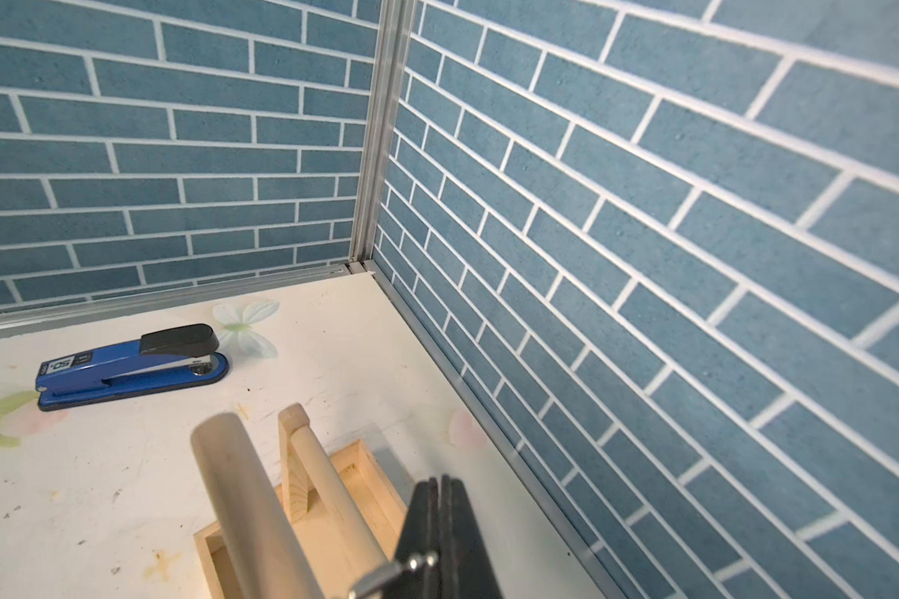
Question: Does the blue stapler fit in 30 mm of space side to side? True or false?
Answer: False

